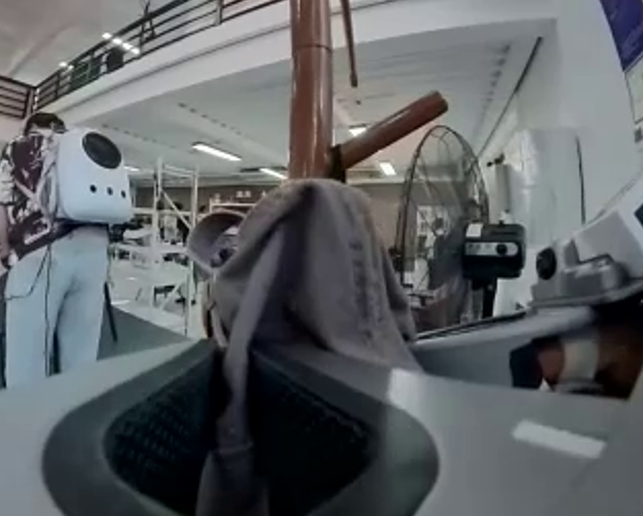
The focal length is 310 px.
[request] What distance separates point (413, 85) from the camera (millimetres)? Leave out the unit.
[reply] 2983
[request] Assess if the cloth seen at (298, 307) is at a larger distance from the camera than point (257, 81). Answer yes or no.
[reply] No
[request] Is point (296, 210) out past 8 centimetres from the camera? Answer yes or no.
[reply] Yes
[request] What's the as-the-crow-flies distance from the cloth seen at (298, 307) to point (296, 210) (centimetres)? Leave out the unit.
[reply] 3
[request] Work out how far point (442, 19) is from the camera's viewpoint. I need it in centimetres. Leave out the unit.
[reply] 171
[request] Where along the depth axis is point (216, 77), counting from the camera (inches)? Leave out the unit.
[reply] 88
